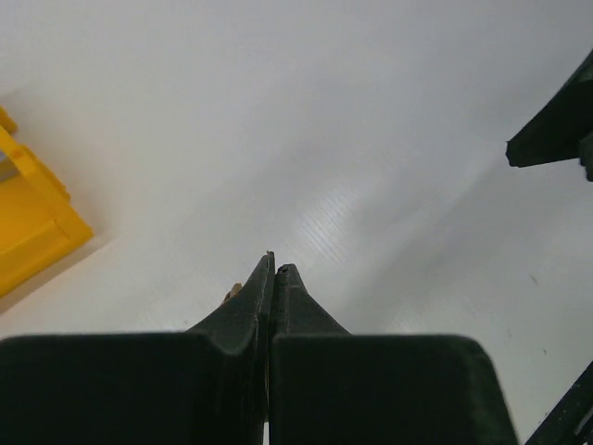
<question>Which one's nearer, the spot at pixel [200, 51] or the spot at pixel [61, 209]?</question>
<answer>the spot at pixel [61, 209]</answer>
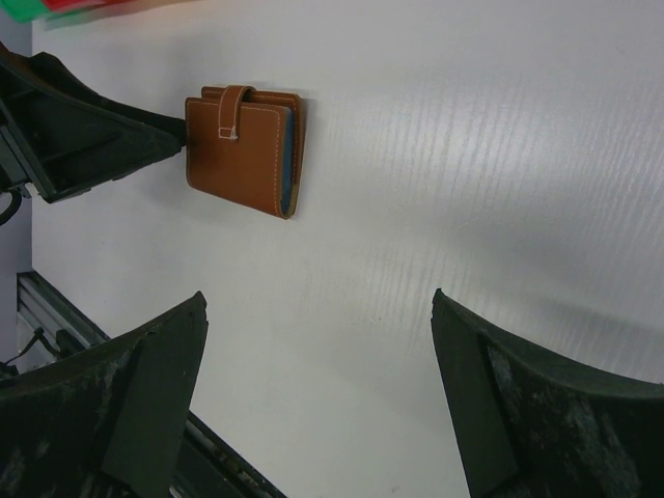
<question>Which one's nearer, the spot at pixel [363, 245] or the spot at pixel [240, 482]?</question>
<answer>the spot at pixel [363, 245]</answer>
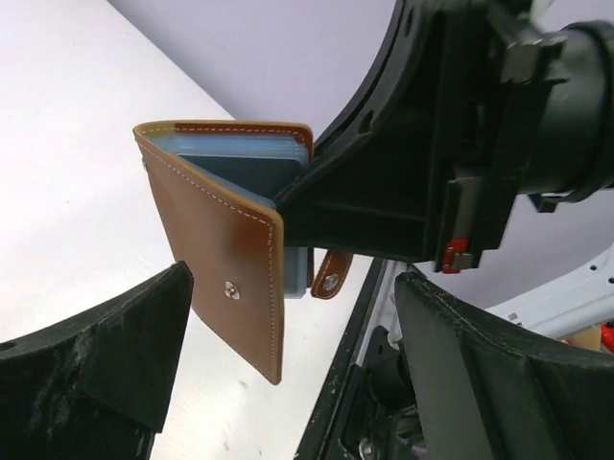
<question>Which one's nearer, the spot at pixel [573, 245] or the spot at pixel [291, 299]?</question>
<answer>the spot at pixel [291, 299]</answer>
